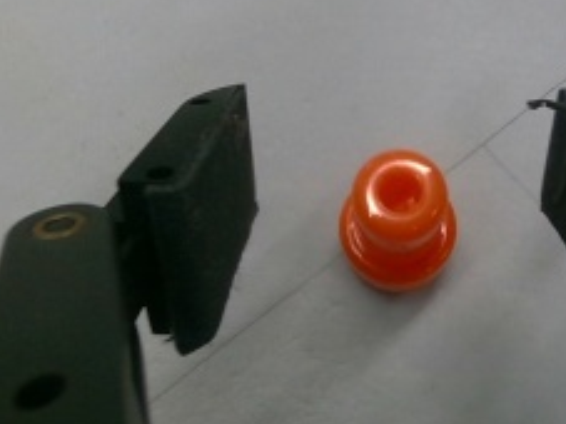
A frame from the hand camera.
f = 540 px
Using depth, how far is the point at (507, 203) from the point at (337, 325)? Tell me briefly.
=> Straight line: 5.0 cm.
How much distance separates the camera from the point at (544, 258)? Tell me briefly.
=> Somewhere near 12.1 cm.
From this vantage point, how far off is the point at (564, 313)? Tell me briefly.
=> Depth: 11.6 cm.
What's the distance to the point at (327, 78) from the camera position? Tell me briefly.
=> 14.5 cm or so.
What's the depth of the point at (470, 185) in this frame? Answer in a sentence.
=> It's 12.9 cm away.
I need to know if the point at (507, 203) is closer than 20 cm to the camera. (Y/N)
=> Y
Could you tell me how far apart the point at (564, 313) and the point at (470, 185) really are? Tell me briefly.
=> Straight line: 3.7 cm.
